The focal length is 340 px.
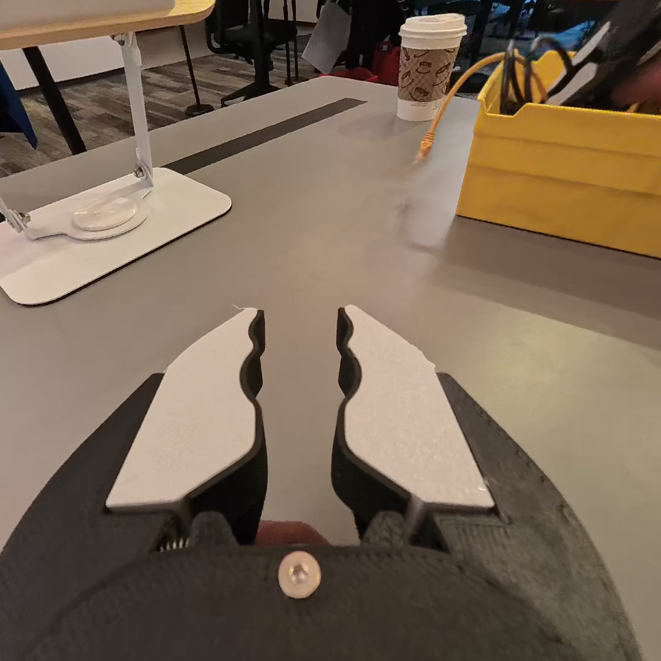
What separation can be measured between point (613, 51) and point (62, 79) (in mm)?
4831

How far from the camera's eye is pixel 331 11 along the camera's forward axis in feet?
9.559

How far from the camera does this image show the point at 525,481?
2.69 inches

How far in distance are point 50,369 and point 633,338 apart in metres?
0.401

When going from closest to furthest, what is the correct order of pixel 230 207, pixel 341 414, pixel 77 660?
pixel 77 660 < pixel 341 414 < pixel 230 207

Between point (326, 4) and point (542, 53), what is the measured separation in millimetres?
3414

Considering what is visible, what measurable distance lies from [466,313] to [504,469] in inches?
8.36

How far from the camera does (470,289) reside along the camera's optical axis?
286mm

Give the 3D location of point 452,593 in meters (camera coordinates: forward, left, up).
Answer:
(0.048, -0.017, -0.036)

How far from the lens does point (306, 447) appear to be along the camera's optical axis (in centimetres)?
18.9

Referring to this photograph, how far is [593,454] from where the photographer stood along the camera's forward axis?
0.642 ft

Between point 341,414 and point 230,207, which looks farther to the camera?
point 230,207

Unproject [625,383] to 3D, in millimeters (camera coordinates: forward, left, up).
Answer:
(228, -181, -34)

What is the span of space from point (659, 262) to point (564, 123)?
147 millimetres

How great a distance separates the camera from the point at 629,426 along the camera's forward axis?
0.208 meters

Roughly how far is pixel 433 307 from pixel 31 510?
25.7cm

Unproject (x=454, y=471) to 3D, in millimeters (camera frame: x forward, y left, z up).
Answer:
(69, -24, -28)

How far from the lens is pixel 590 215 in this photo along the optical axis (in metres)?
0.312

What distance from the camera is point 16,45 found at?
208mm

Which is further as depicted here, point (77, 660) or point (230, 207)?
point (230, 207)

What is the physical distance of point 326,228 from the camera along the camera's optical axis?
0.345 meters

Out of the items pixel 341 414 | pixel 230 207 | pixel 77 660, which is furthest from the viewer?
pixel 230 207
